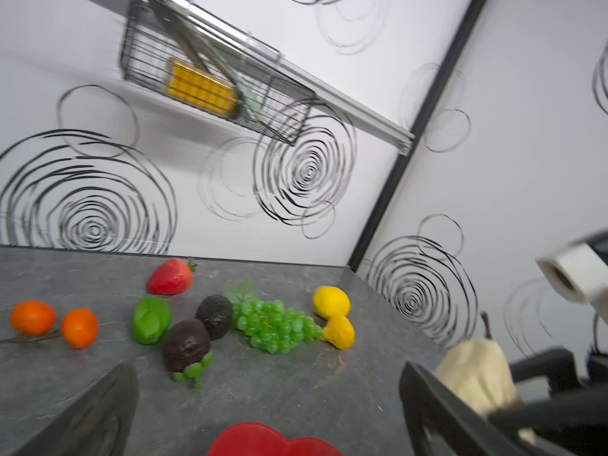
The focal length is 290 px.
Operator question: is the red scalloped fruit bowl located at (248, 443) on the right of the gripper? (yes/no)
No.
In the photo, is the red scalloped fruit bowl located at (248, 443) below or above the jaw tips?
Below.
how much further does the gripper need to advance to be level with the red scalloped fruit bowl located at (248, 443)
9.3 cm.
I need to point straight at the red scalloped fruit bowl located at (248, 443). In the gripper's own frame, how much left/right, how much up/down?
1.9 cm to the left / 22.4 cm down.
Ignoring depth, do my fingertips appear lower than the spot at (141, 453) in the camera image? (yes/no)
No.
